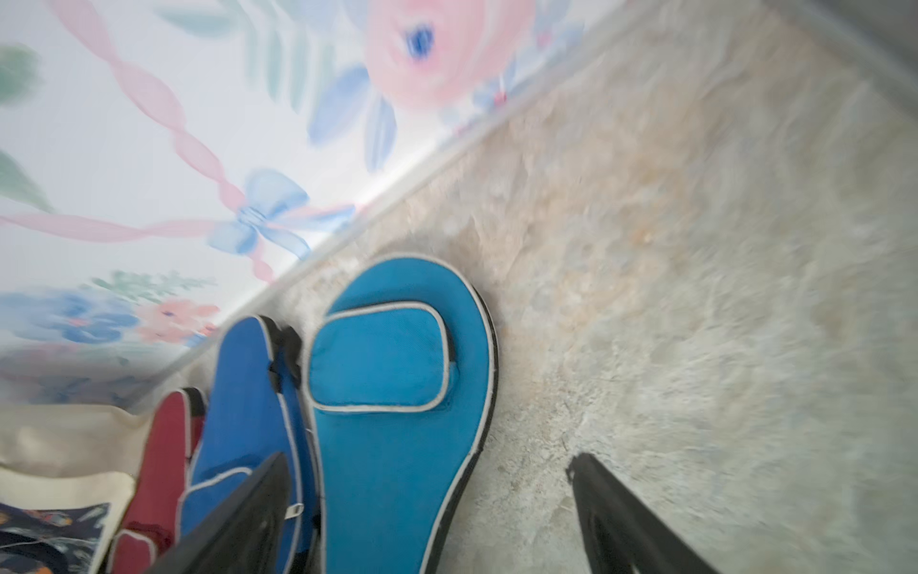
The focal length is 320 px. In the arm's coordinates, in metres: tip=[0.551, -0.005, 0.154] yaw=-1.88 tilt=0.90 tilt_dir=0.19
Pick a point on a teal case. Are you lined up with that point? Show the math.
Teal case: at (397, 397)
Going straight down, the gripper lands at: (554, 429)
Error right in the picture ~ -0.101 m
Error up in the picture ~ 0.017 m
Picture right, in the arm's axes = (cos(yaw), sin(yaw)) = (cos(-1.88), sin(-1.88)) = (-0.304, -0.953)
Picture up, in the arm's axes = (-sin(yaw), cos(yaw)) = (0.953, -0.304)
Move = error right * picture right + error up * picture up = -0.101 * (-0.304, -0.953) + 0.017 * (0.953, -0.304) = (0.047, 0.091) m
Goal = tip + move = (0.551, -0.005) + (0.047, 0.091) = (0.598, 0.086) m
Distance to move = sqrt(0.047**2 + 0.091**2) = 0.102 m
Lined up (within 0.02 m)? 0.102 >= 0.02, so no
